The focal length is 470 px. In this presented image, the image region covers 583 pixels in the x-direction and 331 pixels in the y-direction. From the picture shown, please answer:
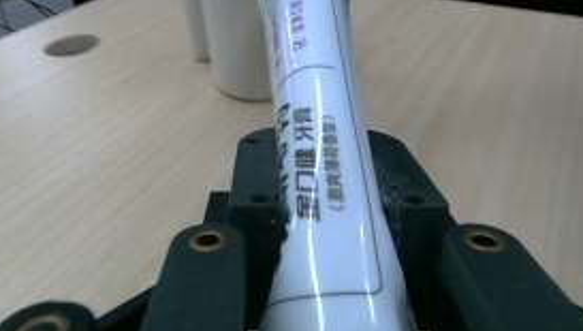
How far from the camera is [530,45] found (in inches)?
15.14

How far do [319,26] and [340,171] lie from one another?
0.036m

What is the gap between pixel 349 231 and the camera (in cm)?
7.8

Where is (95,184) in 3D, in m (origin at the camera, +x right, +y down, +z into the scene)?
(-0.111, 0.011, 0.260)

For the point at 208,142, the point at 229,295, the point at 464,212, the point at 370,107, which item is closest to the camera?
the point at 229,295

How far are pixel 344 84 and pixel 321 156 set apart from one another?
18 millimetres

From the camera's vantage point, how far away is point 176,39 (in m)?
0.416

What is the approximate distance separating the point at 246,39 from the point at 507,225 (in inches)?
7.18

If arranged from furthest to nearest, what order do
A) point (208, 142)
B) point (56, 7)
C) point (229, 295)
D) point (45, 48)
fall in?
point (56, 7), point (45, 48), point (208, 142), point (229, 295)

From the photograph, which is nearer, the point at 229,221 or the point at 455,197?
the point at 229,221

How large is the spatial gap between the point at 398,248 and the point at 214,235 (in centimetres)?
3.2

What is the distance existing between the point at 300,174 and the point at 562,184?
222 mm

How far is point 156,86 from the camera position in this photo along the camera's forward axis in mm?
348

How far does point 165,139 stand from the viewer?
0.293 m

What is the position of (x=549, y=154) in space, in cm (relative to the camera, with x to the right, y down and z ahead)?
(15.1, -0.7, 27.4)

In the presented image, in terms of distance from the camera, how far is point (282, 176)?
88mm

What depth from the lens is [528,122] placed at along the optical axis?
0.298 meters

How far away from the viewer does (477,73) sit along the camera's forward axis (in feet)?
1.150

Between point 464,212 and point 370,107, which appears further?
point 370,107

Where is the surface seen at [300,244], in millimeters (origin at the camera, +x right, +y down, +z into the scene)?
(1, 13, 78)

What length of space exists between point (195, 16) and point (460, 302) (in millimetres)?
318

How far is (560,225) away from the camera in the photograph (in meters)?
0.231

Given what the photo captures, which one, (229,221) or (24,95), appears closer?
(229,221)
